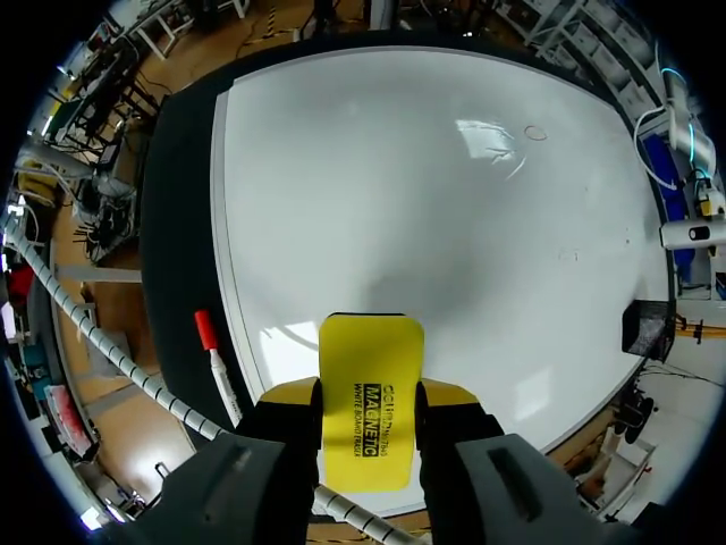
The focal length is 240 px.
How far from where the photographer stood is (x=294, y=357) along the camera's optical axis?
190 millimetres

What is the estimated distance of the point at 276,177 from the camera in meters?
0.195

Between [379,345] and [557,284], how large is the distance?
0.741 feet

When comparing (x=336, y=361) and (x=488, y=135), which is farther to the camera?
(x=488, y=135)

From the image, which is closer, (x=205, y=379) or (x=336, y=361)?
(x=336, y=361)

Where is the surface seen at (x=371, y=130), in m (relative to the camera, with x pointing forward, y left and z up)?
(0.199, -0.002, 0.142)

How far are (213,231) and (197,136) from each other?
137 mm

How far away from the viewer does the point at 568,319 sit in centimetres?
20.1

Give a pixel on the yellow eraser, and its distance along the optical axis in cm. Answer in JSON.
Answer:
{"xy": [372, 352], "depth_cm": 10.1}

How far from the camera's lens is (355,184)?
0.645ft

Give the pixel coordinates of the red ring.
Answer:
(535, 134)

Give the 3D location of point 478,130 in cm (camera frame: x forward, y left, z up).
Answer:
(20.3, -11.8, 16.0)

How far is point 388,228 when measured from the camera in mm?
196

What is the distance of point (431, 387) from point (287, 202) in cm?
18.1

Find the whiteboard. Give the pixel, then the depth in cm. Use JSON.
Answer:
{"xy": [454, 251], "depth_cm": 19.8}

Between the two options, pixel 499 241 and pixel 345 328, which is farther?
pixel 499 241

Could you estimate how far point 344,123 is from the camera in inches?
7.81

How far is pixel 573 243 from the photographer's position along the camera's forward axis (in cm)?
20.4

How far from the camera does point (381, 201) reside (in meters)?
0.197

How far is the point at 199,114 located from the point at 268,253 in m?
0.234
